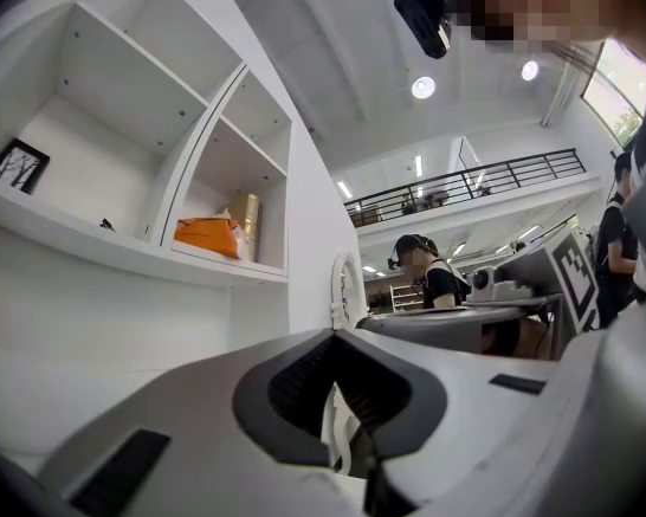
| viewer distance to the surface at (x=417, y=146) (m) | 3.5 |
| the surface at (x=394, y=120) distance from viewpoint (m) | 3.2 |
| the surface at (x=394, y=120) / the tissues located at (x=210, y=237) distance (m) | 4.7 |
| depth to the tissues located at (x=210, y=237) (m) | 0.3 |
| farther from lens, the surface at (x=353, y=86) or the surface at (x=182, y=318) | surface at (x=353, y=86) |
